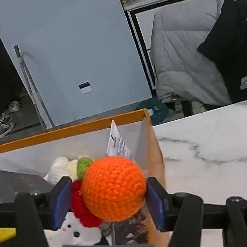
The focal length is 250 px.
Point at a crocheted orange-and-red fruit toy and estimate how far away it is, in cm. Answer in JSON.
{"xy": [112, 192], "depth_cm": 12.4}
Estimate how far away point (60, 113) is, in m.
2.025
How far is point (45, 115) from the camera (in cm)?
191.9
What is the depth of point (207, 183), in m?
0.337
